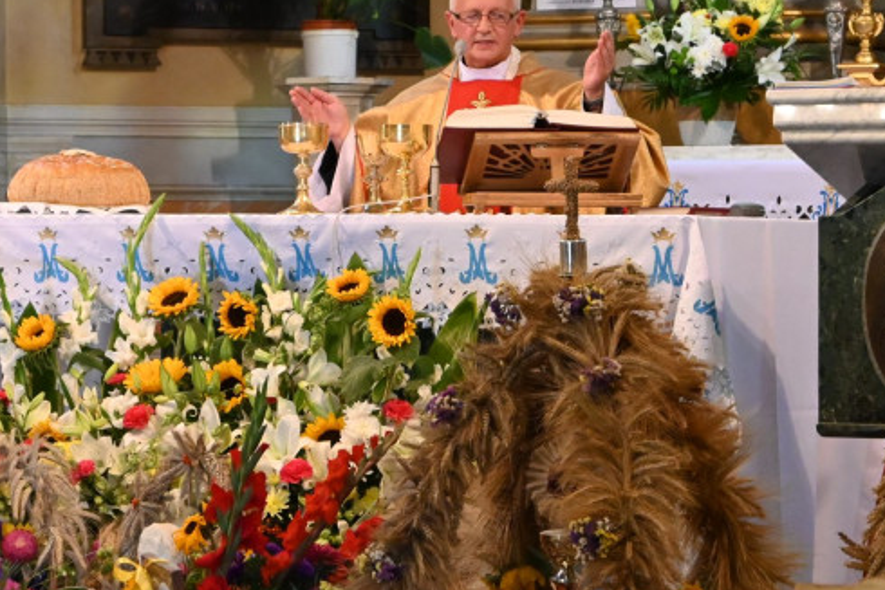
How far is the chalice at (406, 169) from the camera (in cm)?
742.2
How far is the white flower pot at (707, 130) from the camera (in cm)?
925.8
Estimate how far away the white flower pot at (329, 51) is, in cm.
1104.7
